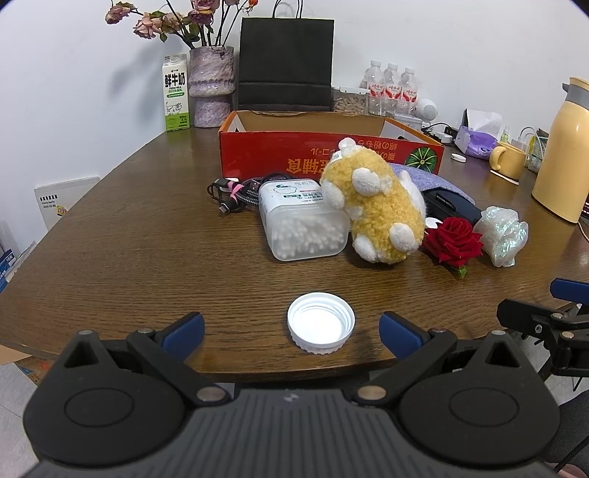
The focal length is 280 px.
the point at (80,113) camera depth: 69 cm
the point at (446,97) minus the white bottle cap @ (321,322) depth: 60 cm
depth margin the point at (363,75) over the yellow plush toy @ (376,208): 54 cm
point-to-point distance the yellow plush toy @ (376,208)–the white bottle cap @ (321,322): 9 cm
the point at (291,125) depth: 53 cm
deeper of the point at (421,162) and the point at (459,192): the point at (421,162)
